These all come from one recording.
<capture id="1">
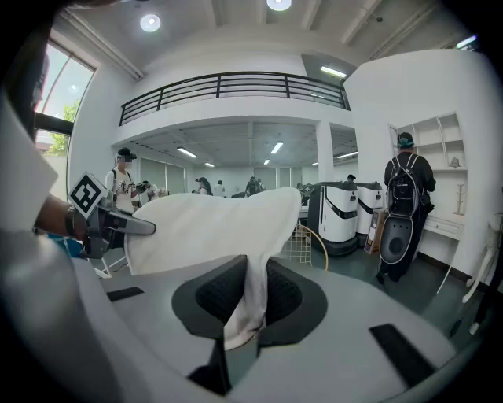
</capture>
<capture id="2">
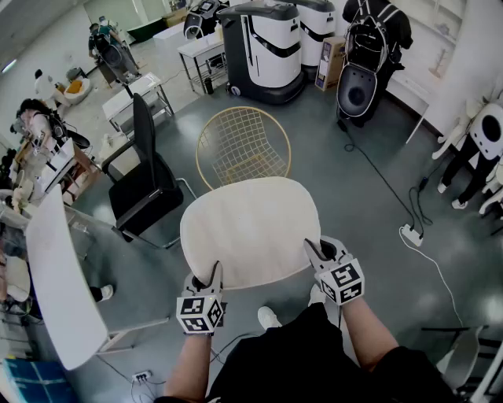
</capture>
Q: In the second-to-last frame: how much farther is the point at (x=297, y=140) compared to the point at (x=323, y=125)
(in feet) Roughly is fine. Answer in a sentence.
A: Relative to the camera, the point at (x=297, y=140) is deeper than the point at (x=323, y=125) by 5 feet.
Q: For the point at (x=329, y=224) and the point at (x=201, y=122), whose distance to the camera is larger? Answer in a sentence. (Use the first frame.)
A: Comparing the point at (x=201, y=122) and the point at (x=329, y=224), the more distant object is the point at (x=201, y=122).
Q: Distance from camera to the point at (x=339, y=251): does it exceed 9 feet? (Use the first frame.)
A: No.
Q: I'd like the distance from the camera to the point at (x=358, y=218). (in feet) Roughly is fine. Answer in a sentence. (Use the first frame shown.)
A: Measured from the camera, the point at (x=358, y=218) is 5 feet away.
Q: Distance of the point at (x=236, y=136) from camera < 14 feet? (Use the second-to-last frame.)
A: Yes.
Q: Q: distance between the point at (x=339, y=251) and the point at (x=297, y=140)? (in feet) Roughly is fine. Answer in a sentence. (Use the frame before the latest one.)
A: Between the point at (x=339, y=251) and the point at (x=297, y=140), the distance is 11 feet.
